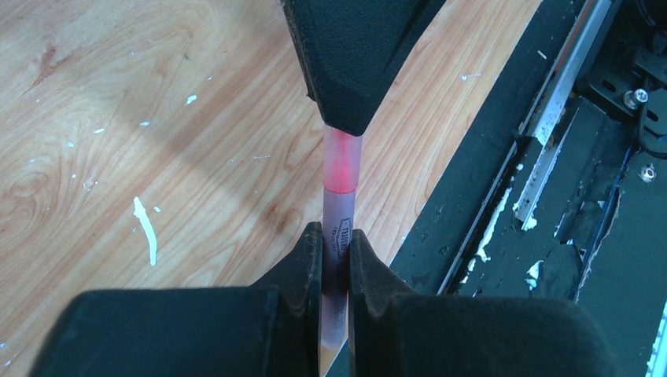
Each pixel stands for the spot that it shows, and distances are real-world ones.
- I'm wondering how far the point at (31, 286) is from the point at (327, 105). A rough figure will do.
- 157 millimeters
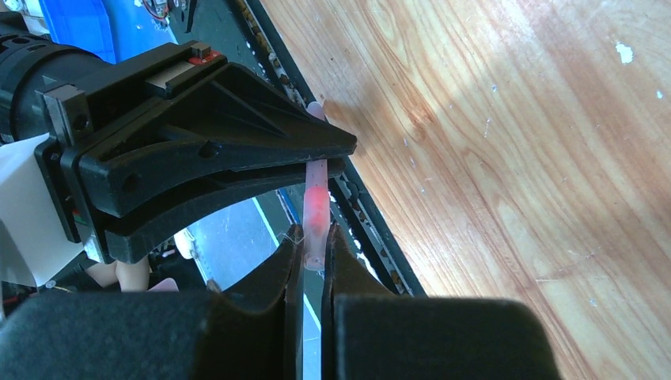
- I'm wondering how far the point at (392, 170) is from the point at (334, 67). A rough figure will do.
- 70 millimeters
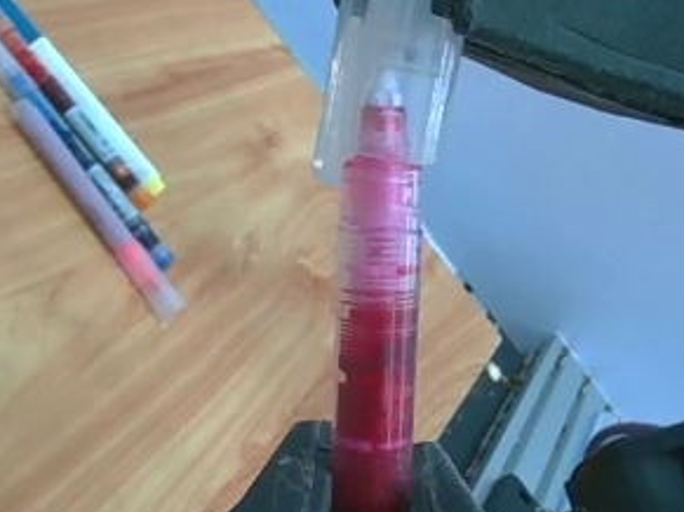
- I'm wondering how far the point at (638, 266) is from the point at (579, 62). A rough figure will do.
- 680 millimeters
